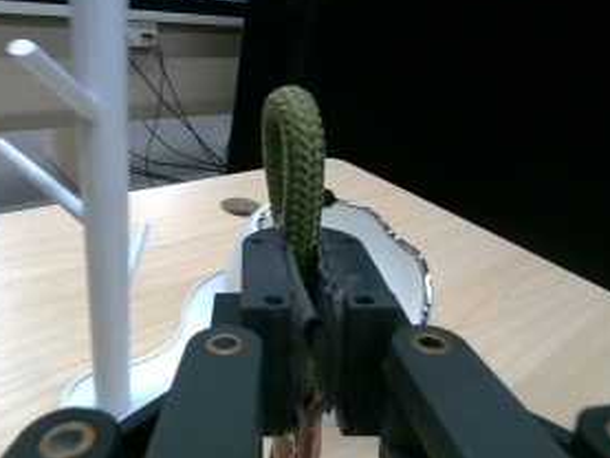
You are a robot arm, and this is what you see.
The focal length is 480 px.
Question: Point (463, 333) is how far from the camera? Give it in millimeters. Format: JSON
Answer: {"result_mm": 419}

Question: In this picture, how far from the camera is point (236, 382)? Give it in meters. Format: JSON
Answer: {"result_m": 0.062}

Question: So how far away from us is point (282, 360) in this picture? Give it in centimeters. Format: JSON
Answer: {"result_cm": 8.2}

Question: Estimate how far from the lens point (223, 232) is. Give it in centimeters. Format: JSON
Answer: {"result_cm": 49.6}

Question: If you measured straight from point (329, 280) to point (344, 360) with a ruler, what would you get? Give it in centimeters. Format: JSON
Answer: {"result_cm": 1.6}

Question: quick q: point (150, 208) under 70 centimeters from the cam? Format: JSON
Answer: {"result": true}

